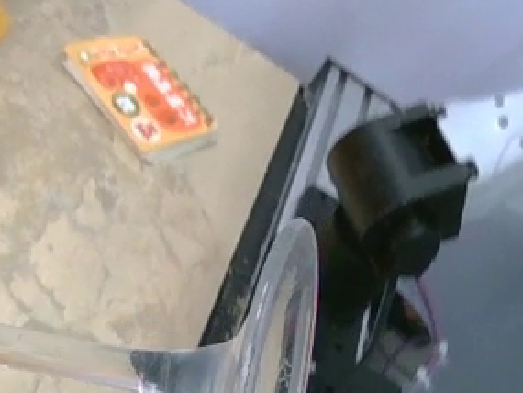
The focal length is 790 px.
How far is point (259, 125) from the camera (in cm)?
66.6
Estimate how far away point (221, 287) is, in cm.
53.4
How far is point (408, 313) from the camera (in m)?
0.602
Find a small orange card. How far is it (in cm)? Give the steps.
Position in the image: (136, 89)
Endpoints: (92, 40), (190, 150)
Apparent span = sqrt((190 - 92)**2 + (150 - 40)**2) = 147 px
Actual span ~ 11.4 cm
Depth = focal length * actual span / apparent span = 790 * 11.4 / 147 = 61.3 cm
